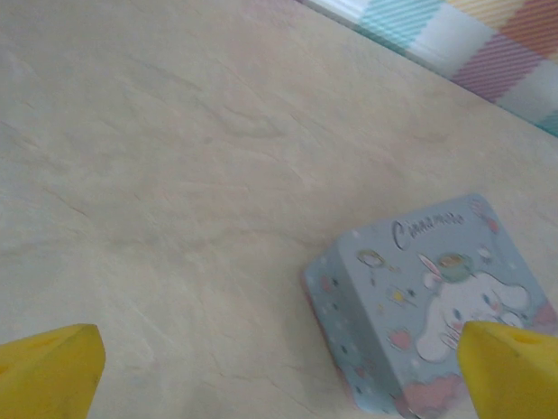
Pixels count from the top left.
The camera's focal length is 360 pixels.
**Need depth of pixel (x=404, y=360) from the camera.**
Somewhere near 22.4 cm.

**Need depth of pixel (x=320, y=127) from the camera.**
Somewhere near 39.6 cm.

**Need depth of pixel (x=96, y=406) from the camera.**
Somewhere near 22.1 cm.

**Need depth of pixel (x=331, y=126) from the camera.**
Somewhere near 40.3 cm.

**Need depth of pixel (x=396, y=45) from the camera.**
Somewhere near 53.1 cm.

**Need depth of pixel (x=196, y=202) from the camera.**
Somewhere near 30.5 cm.

